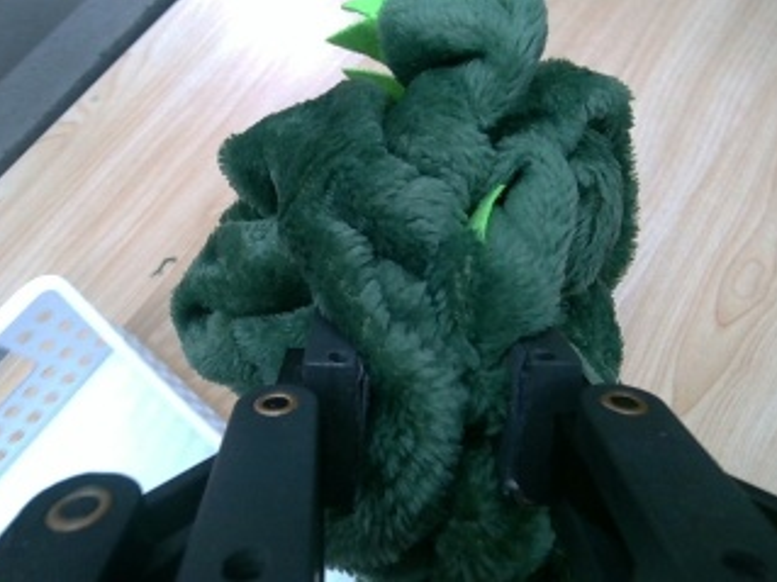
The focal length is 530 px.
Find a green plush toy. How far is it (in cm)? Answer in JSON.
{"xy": [427, 220], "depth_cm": 7.6}
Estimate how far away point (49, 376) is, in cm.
29.7
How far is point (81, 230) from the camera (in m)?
0.37
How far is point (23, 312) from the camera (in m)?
0.27
